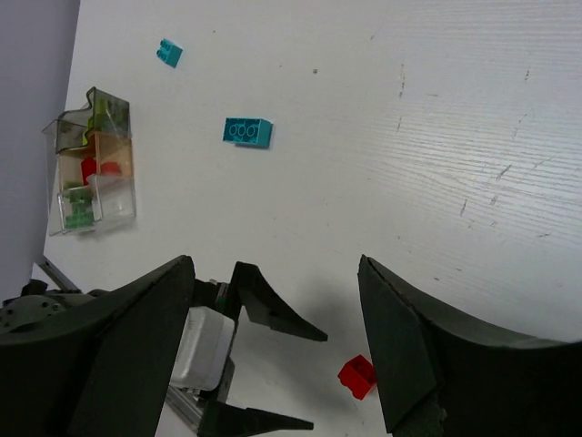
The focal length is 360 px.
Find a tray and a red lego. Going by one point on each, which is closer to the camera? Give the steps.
Tray: at (64, 137), depth ≈ 70.5 cm
Red lego: at (356, 376), depth ≈ 34.1 cm
Compare the depths: 34.1 < 70.5
Closer: red lego
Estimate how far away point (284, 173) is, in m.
0.44
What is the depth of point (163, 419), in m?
0.56
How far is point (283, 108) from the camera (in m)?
0.44
